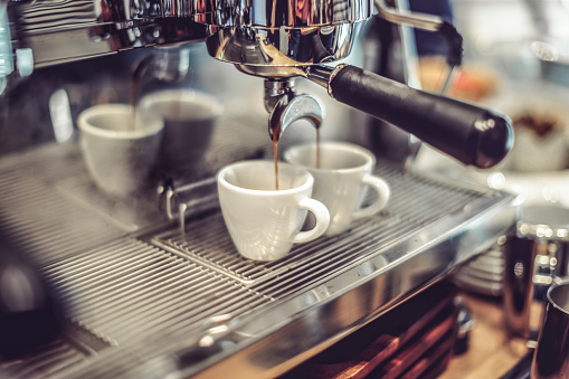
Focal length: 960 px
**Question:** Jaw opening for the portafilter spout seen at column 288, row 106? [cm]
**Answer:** It's about 4.5 cm across.

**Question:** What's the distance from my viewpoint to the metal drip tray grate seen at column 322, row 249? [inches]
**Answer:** Maybe 27.4 in.

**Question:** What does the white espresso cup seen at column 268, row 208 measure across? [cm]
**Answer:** 7.1 cm wide.

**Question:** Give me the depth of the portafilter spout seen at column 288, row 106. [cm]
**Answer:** 66.5 cm, roughly.

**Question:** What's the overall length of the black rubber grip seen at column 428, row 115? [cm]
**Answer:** I'd guess 11.5 cm.

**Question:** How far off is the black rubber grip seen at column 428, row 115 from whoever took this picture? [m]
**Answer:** That's 0.581 m.

